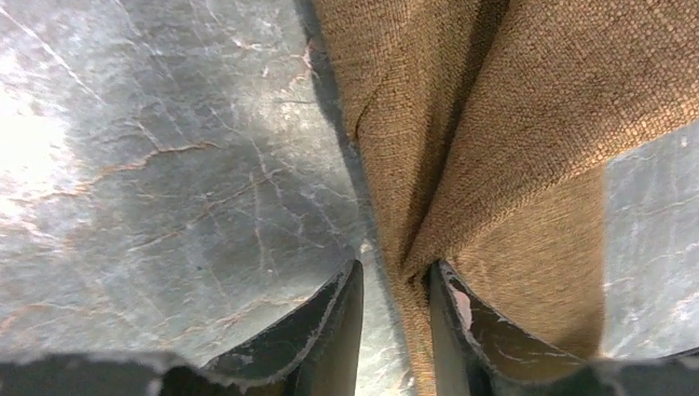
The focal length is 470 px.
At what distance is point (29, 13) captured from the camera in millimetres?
102

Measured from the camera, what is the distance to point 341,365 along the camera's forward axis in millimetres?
93

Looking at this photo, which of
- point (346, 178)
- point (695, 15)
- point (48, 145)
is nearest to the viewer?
point (695, 15)

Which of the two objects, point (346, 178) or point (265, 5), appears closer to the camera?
point (265, 5)

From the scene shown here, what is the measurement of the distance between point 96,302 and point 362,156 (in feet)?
0.256

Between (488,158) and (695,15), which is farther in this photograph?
(488,158)

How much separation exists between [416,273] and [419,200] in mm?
24

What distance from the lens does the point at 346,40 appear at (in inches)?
4.54

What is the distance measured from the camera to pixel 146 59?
4.40 inches

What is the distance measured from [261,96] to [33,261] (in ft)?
0.215

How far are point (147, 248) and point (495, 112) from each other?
9.6 cm

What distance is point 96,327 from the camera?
0.125 metres

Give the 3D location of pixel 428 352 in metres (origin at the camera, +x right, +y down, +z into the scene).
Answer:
(0.029, 0.056, 0.165)

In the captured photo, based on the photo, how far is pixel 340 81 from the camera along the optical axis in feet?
0.397

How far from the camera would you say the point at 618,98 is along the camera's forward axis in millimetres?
98

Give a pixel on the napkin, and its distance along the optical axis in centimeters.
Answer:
(538, 70), 10.9 centimeters

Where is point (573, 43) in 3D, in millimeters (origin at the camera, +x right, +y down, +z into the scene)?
(52, -36, 103)

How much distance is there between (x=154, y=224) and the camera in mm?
123
